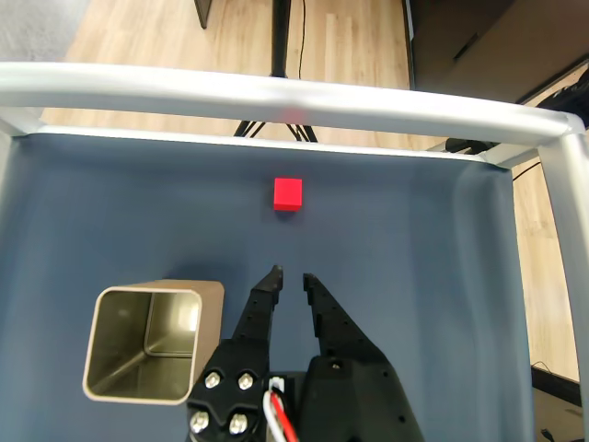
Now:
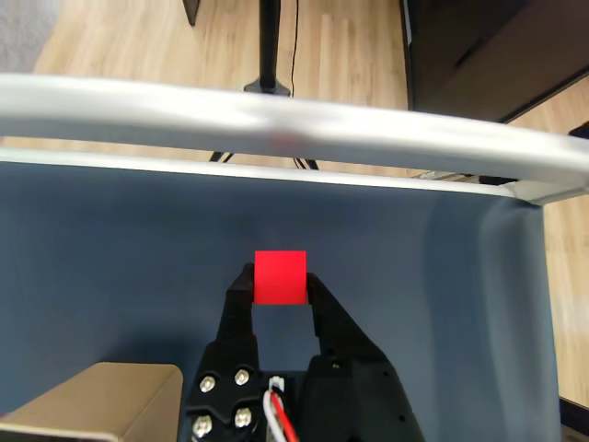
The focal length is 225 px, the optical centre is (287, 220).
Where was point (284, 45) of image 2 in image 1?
[292, 44]
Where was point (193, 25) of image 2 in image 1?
[205, 28]
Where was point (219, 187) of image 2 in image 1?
[246, 154]
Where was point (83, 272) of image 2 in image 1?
[147, 216]
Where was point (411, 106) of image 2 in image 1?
hidden
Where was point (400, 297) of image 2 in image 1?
[388, 239]
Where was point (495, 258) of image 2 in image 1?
[467, 211]
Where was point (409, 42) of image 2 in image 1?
[411, 39]
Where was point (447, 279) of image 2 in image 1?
[427, 226]
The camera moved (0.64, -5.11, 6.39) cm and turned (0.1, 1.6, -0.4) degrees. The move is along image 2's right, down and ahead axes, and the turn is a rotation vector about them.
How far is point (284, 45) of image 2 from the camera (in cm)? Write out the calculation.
Same point in image 1: (292, 44)
Lens distortion: small
Without the rotation = (292, 44) rotated by (-0.1, -1.6, 0.4) degrees = (287, 45)
Parallax in x = 287 - 284 = 3 px, too small to triangulate
Estimated depth: about 121.6 cm
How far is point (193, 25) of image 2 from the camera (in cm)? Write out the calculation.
Same point in image 1: (205, 28)
Lens distortion: small
Without the rotation = (205, 28) rotated by (-0.1, -1.6, 0.4) degrees = (199, 26)
Parallax in x = 199 - 193 = 6 px, too small to triangulate
Estimated depth: about 117.2 cm
